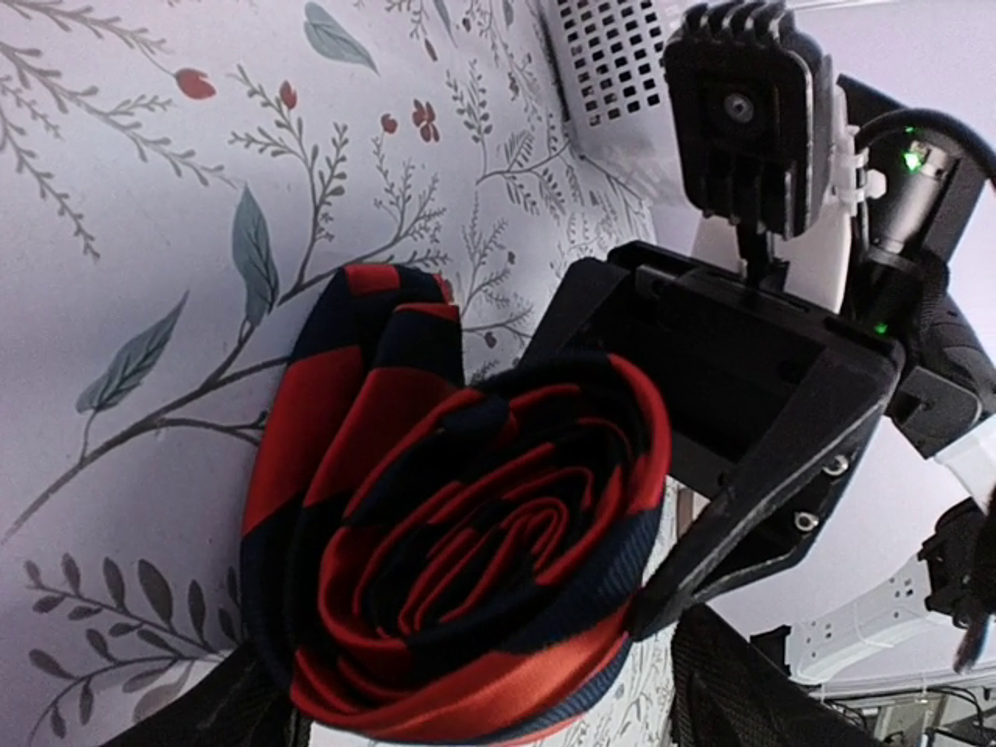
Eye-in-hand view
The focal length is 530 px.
Along the camera's viewing axis, the white basket at pixel <610, 42> is 281 millimeters out.
The side of the gripper that the white basket at pixel <610, 42> is on is the right.
For pointing at the white basket at pixel <610, 42>, the required shift in the wrist image is up.
